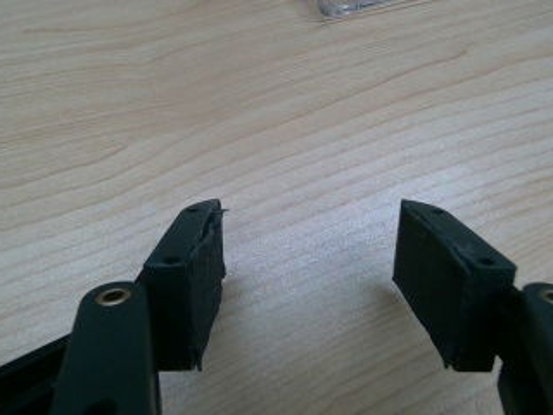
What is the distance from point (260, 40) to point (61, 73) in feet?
0.300

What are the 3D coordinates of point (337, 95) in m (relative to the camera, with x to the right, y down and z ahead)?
(0.026, -0.047, 0.158)

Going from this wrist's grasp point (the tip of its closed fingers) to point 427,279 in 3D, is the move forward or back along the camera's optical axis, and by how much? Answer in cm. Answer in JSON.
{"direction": "back", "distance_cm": 3.2}

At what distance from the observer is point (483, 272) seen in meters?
0.067

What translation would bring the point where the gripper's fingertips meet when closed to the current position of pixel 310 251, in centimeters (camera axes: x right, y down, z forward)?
(0.2, 0.6, 0.5)

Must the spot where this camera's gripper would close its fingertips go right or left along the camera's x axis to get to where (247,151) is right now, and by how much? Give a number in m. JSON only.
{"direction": "left", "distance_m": 0.019}

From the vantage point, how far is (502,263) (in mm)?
68

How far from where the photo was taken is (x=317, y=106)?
155 millimetres

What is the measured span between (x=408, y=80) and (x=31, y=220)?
0.516 feet

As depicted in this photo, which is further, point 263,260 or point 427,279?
point 263,260

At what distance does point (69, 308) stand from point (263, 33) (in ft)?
0.480

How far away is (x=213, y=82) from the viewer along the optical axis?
163mm

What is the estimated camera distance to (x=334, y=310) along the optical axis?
109mm

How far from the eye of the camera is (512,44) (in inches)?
7.05

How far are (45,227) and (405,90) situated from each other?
0.485ft

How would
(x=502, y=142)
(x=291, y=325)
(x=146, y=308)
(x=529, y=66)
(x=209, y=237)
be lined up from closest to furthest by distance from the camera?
1. (x=146, y=308)
2. (x=209, y=237)
3. (x=291, y=325)
4. (x=502, y=142)
5. (x=529, y=66)

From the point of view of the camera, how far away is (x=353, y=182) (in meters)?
0.134

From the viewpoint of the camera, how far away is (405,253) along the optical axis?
0.299 ft

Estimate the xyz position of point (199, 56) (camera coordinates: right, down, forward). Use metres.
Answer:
(-0.036, -0.070, 0.172)

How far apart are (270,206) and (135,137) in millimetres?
61

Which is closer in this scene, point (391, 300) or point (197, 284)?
point (197, 284)

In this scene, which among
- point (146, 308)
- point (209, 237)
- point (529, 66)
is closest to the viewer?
point (146, 308)

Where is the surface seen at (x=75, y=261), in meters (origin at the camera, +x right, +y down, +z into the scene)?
(-0.063, 0.017, 0.116)

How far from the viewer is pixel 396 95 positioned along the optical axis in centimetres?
15.9

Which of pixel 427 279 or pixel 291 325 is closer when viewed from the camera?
pixel 427 279

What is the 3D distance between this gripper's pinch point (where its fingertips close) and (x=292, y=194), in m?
0.021

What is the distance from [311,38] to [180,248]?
144mm
